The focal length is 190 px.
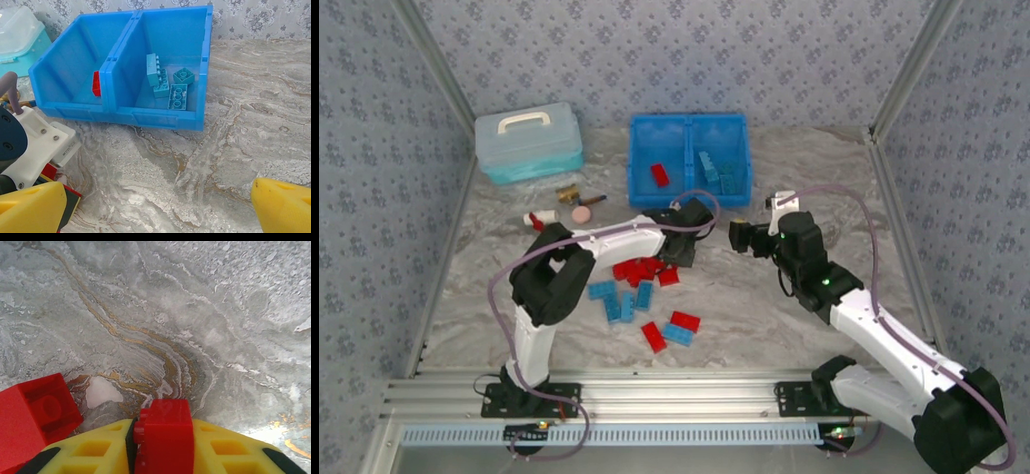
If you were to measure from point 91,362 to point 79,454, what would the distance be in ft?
0.179

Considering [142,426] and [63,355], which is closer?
[142,426]

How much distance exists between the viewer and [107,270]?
0.335ft

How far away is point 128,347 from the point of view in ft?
0.344

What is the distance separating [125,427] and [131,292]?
68mm

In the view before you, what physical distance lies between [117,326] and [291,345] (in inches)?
3.64

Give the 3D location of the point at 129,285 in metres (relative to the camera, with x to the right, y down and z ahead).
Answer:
(-0.015, -0.039, 0.102)

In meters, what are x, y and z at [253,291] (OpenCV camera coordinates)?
(0.050, -0.034, 0.097)

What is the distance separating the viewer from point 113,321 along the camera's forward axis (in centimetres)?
10.4

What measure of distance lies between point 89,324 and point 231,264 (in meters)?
0.082

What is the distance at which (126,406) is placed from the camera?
10.8cm

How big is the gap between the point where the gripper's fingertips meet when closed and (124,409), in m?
0.026

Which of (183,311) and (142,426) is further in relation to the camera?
(183,311)

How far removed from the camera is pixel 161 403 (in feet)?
0.312

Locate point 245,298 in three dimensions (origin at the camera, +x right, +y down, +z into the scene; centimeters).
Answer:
(4.5, -3.1, 9.8)

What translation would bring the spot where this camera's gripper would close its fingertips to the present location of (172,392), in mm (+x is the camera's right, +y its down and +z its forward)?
(7, -16, 12)

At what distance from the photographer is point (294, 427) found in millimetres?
102

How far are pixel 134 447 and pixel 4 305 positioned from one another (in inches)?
4.23

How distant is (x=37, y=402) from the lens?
8.3 centimetres

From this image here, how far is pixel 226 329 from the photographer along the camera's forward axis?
0.100m

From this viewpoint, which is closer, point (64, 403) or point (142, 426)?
point (142, 426)

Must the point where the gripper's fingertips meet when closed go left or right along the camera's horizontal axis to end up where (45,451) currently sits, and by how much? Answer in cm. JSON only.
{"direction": "left", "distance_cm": 3.7}

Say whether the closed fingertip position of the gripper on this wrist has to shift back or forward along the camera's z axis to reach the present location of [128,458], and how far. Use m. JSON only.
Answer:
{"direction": "back", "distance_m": 0.019}

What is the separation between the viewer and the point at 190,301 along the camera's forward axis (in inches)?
3.95
